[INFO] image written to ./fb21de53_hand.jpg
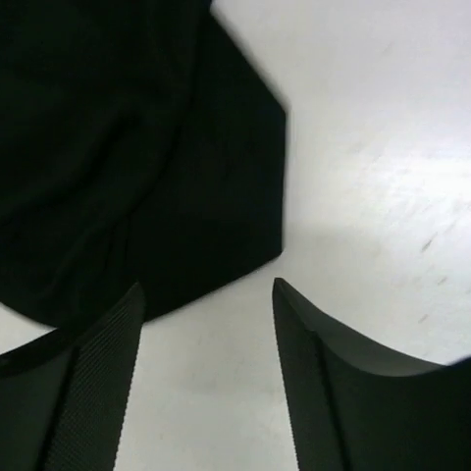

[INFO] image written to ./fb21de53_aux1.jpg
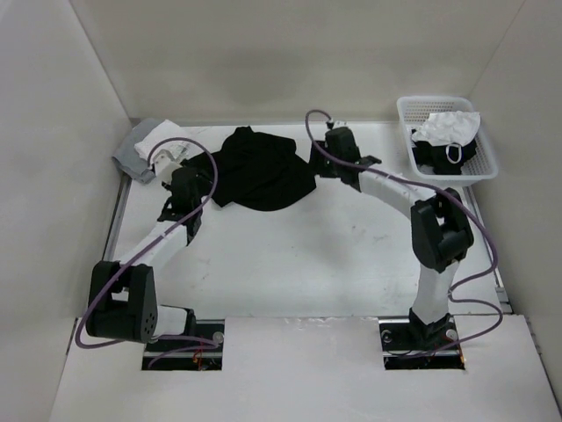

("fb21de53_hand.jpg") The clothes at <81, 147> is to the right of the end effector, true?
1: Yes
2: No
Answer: 2
